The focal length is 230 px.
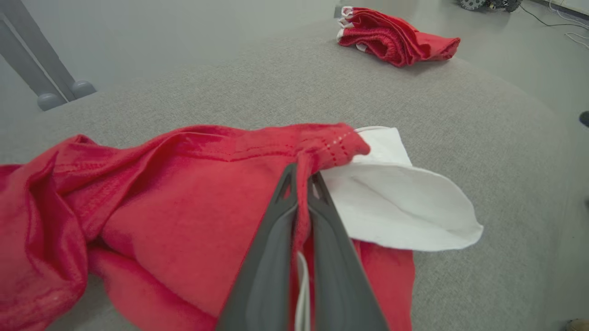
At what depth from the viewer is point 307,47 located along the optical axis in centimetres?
35.6

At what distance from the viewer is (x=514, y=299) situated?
0.16 m

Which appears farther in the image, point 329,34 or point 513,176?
point 329,34

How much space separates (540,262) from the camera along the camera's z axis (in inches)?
7.00

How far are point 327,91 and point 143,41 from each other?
0.51 m

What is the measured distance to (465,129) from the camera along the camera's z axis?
26.0cm

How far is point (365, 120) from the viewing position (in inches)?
9.67

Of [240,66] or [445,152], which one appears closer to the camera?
[445,152]

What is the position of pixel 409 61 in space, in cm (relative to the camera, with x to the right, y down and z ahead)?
(16.6, -14.0, 31.9)

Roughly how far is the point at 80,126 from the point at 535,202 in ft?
1.51

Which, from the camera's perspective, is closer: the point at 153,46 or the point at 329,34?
the point at 329,34

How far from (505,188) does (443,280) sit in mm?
134

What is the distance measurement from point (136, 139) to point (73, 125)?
76 mm

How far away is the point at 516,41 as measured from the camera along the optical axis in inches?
63.63

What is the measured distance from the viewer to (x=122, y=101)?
23.8cm

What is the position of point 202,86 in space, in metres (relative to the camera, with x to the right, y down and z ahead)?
(-0.107, -0.084, 0.261)

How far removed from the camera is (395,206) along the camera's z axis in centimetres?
13.2
